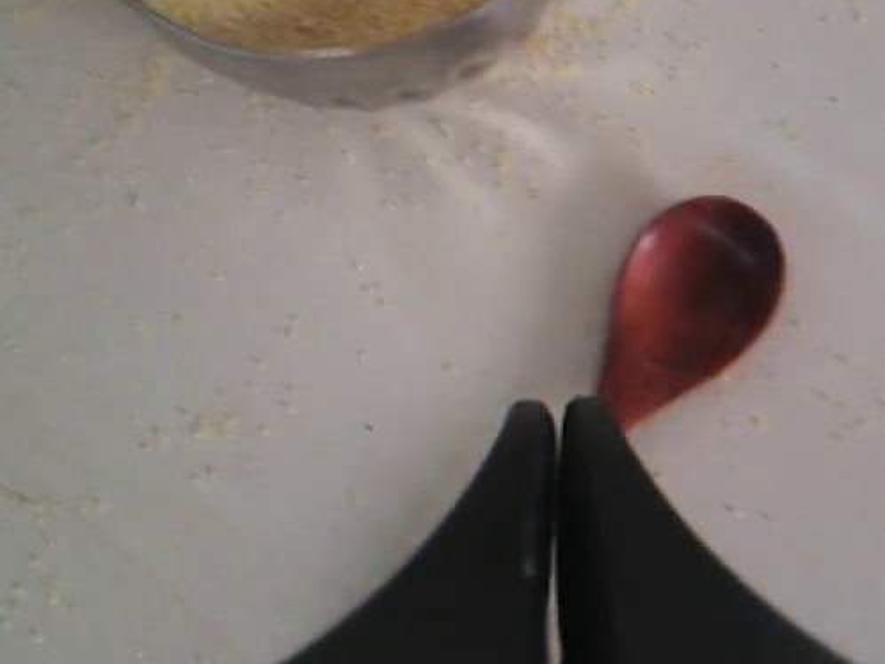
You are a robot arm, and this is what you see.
With respect to the gripper, is the spoon at pixel [701, 283] located on the left or on the right? Answer in a sentence. Answer: It's right for the spoon at pixel [701, 283].
The spoon at pixel [701, 283]: still ahead of the fingertips after they advance 9 centimetres in the direction they face? Yes or no? Answer: Yes.
